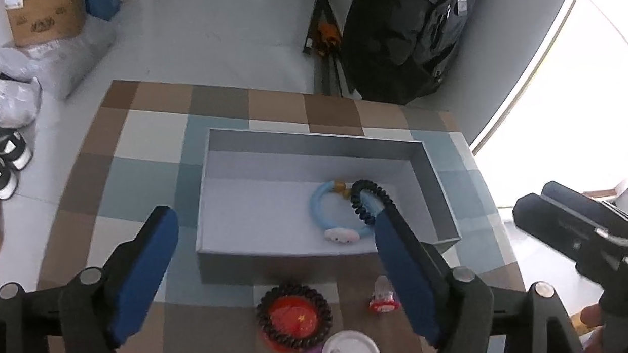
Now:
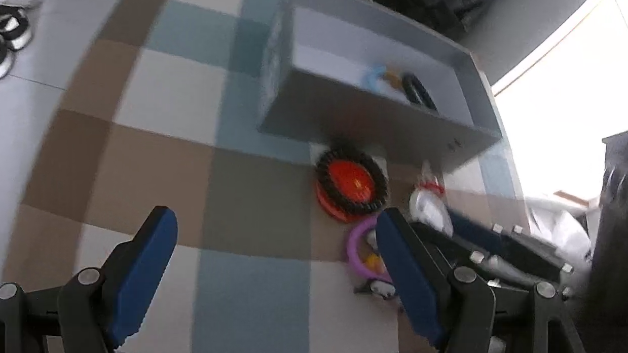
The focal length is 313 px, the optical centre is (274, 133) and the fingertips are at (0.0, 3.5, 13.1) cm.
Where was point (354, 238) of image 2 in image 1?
out of view
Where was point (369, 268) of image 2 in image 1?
out of view
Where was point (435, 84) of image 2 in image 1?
[392, 180]
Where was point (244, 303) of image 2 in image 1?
out of view
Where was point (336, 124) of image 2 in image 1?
[272, 271]
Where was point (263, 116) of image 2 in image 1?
[200, 274]
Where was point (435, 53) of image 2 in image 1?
[383, 154]
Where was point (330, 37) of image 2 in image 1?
[267, 168]
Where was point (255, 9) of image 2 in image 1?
[193, 150]
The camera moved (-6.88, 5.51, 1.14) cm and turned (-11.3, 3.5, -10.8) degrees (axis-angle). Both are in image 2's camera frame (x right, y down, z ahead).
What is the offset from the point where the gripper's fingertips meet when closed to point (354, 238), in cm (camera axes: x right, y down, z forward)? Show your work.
In image 1: out of view, so can't triangulate
Depth by eye: about 17.6 cm
Right of the camera: about 4.8 cm
Down from the camera: about 6.3 cm
From the fingertips = (right, down, depth) - fingertips = (4.8, 6.3, 17.6) - (0.0, 3.5, 13.1) = (4.8, 2.8, 4.5) cm
Between the fingers? no
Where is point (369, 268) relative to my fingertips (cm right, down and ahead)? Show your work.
In image 1: out of view, so can't triangulate
Depth by eye: about 16.7 cm
Right of the camera: about 5.6 cm
Down from the camera: about 8.0 cm
From the fingertips = (right, down, depth) - fingertips = (5.6, 8.0, 16.7) - (0.0, 3.5, 13.1) = (5.6, 4.5, 3.6) cm
Between the fingers? no
